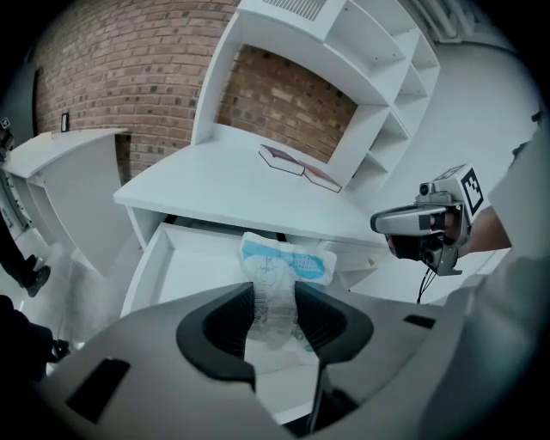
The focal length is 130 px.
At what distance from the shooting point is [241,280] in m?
0.31

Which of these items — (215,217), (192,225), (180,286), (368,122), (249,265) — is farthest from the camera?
(368,122)

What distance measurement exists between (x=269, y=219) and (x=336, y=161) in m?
0.69

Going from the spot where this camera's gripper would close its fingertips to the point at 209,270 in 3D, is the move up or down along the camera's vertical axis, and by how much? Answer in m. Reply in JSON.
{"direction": "down", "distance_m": 0.076}

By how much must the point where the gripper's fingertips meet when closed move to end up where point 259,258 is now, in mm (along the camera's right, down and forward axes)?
(-24, -16, 12)

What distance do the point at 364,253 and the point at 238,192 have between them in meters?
0.40

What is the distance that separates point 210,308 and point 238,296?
27mm

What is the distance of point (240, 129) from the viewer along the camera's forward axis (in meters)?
0.62

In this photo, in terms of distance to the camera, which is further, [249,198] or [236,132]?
[236,132]

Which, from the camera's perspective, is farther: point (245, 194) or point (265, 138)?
point (265, 138)

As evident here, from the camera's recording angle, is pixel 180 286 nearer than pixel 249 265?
No

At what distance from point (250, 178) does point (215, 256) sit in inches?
9.08

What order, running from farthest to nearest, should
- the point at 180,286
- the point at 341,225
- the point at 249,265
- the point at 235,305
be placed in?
the point at 341,225, the point at 180,286, the point at 249,265, the point at 235,305

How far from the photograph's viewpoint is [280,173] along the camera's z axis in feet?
1.53

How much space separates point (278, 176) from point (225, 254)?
0.962 feet

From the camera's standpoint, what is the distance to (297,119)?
2.080 ft

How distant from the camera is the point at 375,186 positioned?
0.69 metres

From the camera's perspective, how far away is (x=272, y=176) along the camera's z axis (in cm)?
40.3

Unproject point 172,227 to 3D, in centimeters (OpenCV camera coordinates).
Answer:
(-24.0, 1.9, 25.6)

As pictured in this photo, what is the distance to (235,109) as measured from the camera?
0.55 metres

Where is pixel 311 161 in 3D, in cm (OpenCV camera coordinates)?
(22.1, -35.1, 74.2)

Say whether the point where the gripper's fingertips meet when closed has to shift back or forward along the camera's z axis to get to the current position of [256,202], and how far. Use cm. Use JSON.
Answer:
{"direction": "forward", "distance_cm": 13.3}

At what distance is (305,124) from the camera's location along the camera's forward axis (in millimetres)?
660

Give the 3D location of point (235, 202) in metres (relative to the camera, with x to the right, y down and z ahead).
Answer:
(-0.068, -0.029, 0.218)

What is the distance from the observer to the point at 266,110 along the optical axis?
58.2 centimetres

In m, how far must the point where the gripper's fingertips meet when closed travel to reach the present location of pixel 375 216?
0.14

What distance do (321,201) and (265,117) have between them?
58.2cm
